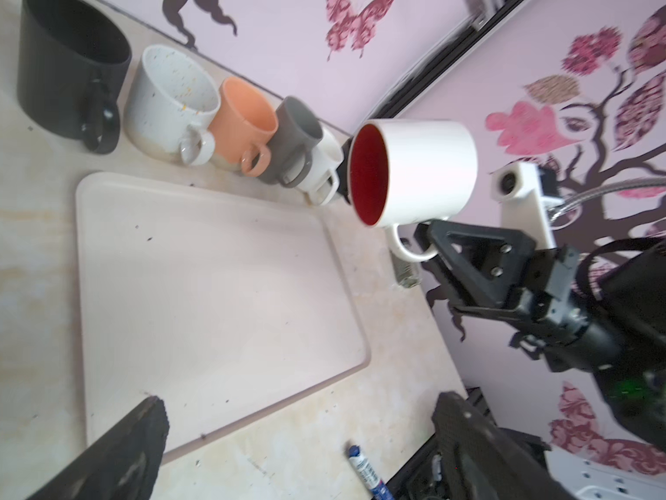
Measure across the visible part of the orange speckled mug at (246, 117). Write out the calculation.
Actual span ≈ 11.4 cm
Edges: (233, 164), (255, 88)
Span in pixels = √((255 - 233)² + (164 - 88)²) = 79 px
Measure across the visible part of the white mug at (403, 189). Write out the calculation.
Actual span ≈ 10.7 cm
Edges: (349, 188), (471, 192)
Span in pixels = √((471 - 349)² + (192 - 188)²) = 122 px
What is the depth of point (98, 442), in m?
0.074
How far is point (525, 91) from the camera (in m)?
0.673
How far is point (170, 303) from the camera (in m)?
0.304
